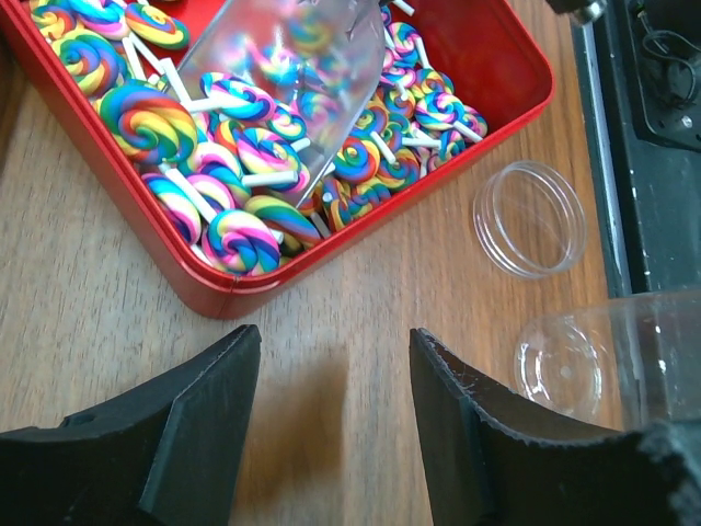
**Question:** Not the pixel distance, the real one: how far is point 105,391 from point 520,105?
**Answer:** 22.7 cm.

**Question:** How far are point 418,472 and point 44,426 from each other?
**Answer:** 14.2 cm.

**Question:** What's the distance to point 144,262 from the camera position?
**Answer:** 16.5 cm.

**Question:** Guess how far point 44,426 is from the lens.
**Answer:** 14.0 cm.

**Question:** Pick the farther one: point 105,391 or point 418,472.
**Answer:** Point 418,472.

